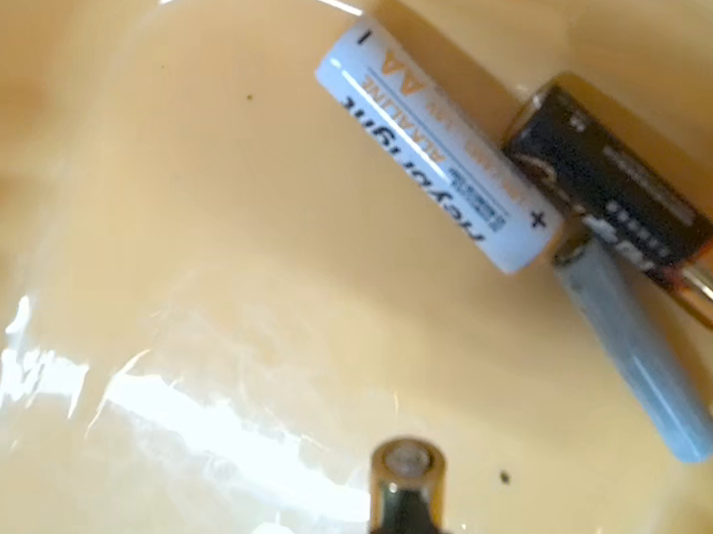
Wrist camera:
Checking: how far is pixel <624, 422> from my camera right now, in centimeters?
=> about 13.0 centimeters
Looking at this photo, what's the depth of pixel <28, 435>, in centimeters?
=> about 14.7 centimeters
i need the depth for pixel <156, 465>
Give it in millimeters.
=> about 144 millimeters
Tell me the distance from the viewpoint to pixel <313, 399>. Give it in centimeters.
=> about 13.6 centimeters
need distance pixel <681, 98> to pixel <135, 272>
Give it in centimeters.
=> about 10.5 centimeters
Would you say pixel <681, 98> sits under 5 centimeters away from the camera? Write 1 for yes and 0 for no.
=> 0
